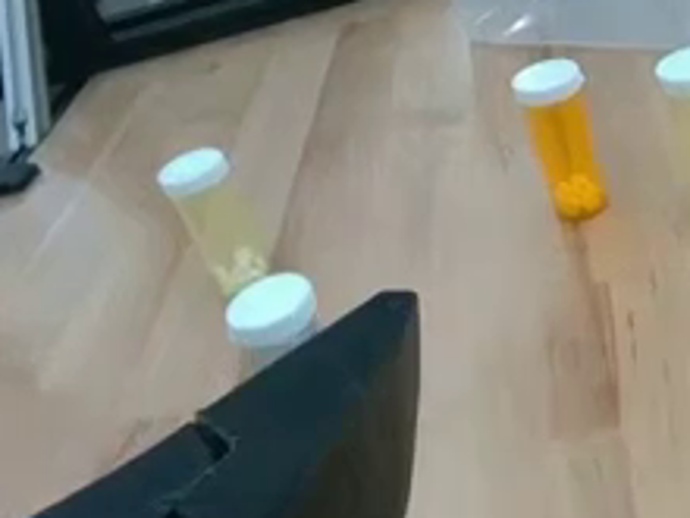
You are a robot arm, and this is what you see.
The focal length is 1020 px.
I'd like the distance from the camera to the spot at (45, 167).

The depth is 65.0 cm.

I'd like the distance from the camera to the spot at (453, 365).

The depth is 35.5 cm.

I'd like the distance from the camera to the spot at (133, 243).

The depth is 52.5 cm.

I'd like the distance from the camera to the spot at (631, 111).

The depth is 45.4 cm.

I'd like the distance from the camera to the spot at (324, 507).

The depth is 7.4 cm.

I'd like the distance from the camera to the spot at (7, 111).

The depth is 70.4 cm.

